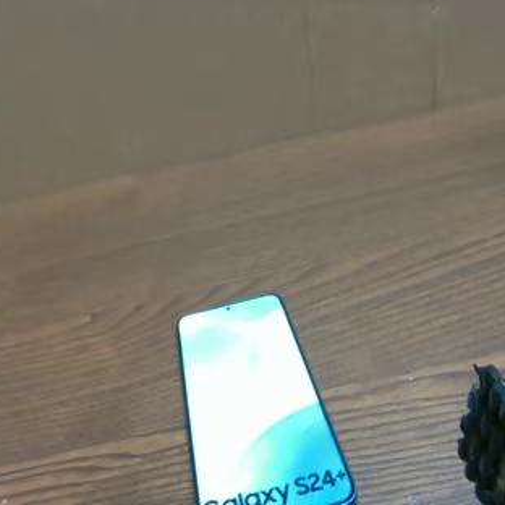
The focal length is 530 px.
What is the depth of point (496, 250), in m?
0.381
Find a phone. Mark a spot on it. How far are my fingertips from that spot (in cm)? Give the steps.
Where the fingertips would meet: at (217, 400), depth: about 9.5 cm
Phone: at (263, 437), depth: about 27.3 cm
Forward = object depth - fingertip depth = 27.3 - 9.5 = 17.8 cm
Right of the fingertips: about 2.2 cm
Down from the fingertips: about 8.2 cm
Straight-line distance = sqrt(forward^2 + right^2 + down^2) = sqrt(17.8^2 + 2.2^2 + 8.2^2) = 19.7 cm
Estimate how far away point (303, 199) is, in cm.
49.4
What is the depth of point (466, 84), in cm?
62.5
